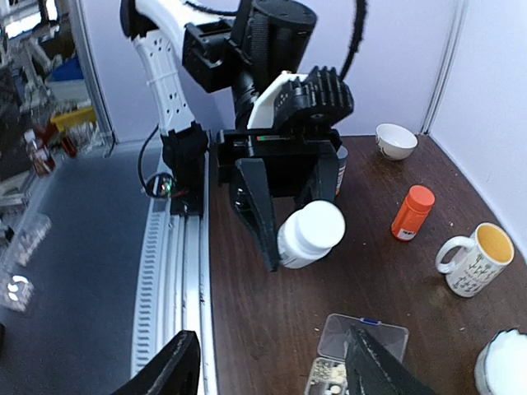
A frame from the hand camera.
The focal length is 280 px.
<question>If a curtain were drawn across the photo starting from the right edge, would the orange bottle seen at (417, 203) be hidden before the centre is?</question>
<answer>yes</answer>
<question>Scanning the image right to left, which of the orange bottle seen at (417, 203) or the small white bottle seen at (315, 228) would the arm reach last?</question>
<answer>the small white bottle</answer>
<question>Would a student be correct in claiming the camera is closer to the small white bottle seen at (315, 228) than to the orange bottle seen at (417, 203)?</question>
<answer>yes</answer>
